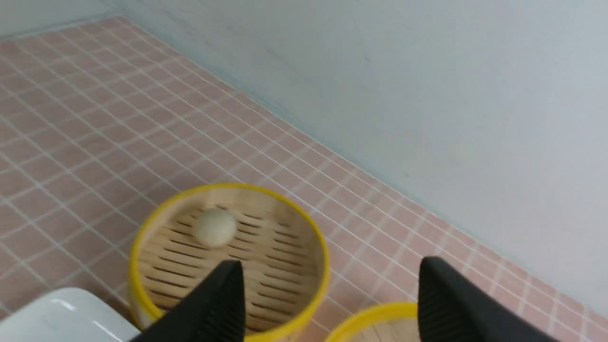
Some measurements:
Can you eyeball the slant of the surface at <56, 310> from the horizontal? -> 39 deg
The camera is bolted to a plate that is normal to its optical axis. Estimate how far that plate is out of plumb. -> 39 deg
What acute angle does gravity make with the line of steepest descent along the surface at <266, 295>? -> 88 deg
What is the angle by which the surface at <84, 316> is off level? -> 37 deg
